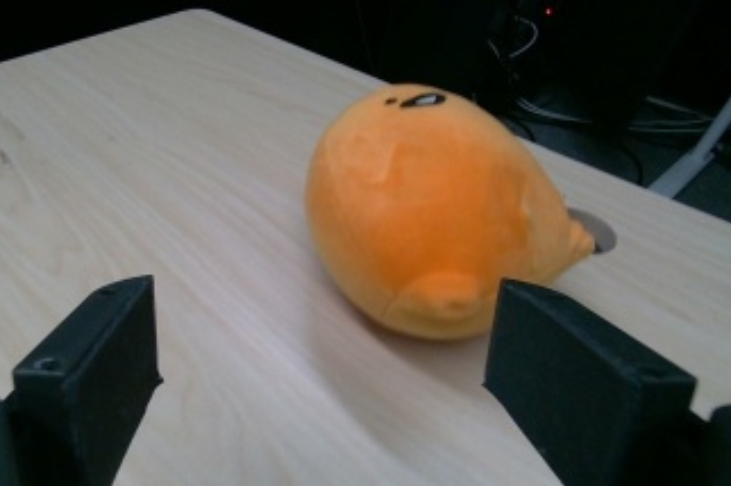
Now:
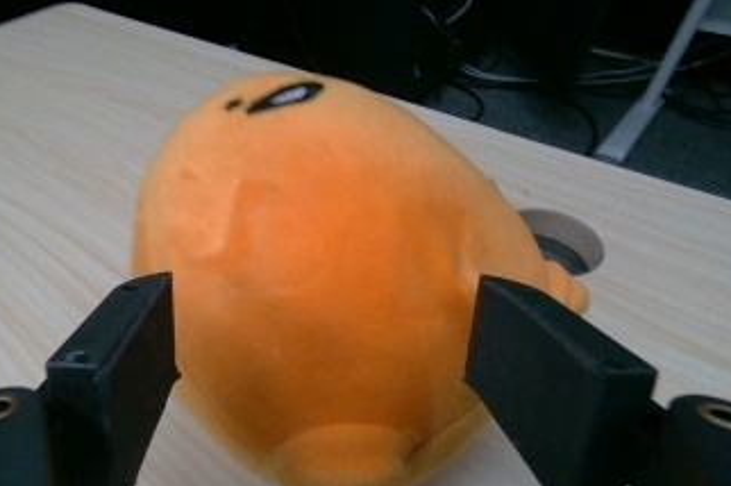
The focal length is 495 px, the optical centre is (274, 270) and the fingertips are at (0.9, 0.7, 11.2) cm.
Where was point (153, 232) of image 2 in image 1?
[335, 169]
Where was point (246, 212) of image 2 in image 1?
[401, 161]
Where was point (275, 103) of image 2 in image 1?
[418, 103]
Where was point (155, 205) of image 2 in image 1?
[336, 154]
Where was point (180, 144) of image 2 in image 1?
[353, 120]
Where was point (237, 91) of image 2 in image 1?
[392, 93]
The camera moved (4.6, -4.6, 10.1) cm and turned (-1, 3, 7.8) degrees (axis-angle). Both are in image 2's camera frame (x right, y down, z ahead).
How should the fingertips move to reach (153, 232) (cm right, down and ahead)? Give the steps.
In image 1: (335, 169)
Lens distortion: small
With the camera's turn undone = (335, 169) rotated by (1, -3, -7.8) degrees = (294, 155)
Parallax in x = 294 - 153 = 141 px
Pixels from centre = 294 - 274 = 20 px
Depth = (focal length × move right - pixels from centre × move ahead) / parallax = (495 × 4.6 - 20 × 10.1) / 141 = (2277 - 202) / 141 = 2075 / 141 = 14.7 cm
Right of the camera = (x - centre x) × depth / focal length = (153 - 274) × 14.7 / 495 = -3.6 cm
Down from the camera = (y - centre y) × depth / focal length = (232 - 270) × 14.7 / 495 = -1.1 cm
Offset = (right, down, depth) - fingertips = (-3.6, -1.1, 14.7) - (0.9, 0.7, 11.2) = (-4.5, -1.8, 3.5) cm
Would the fingertips close on that exact spot? no
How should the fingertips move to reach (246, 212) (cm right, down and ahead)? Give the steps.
In image 1: (401, 161)
Lens distortion: small
With the camera's turn undone = (401, 161) rotated by (1, -3, -7.8) degrees = (358, 139)
Parallax in x = 358 - 246 = 112 px
Pixels from centre = 358 - 274 = 84 px
Depth = (focal length × move right - pixels from centre × move ahead) / parallax = (495 × 4.6 - 84 × 10.1) / 112 = (2277 - 848.4) / 112 = 1428.6 / 112 = 12.8 cm
Right of the camera = (x - centre x) × depth / focal length = (246 - 274) × 12.8 / 495 = -0.7 cm
Down from the camera = (y - centre y) × depth / focal length = (212 - 270) × 12.8 / 495 = -1.5 cm
Offset = (right, down, depth) - fingertips = (-0.7, -1.5, 12.8) - (0.9, 0.7, 11.2) = (-1.6, -2.2, 1.6) cm
Would the fingertips close on that exact spot? no
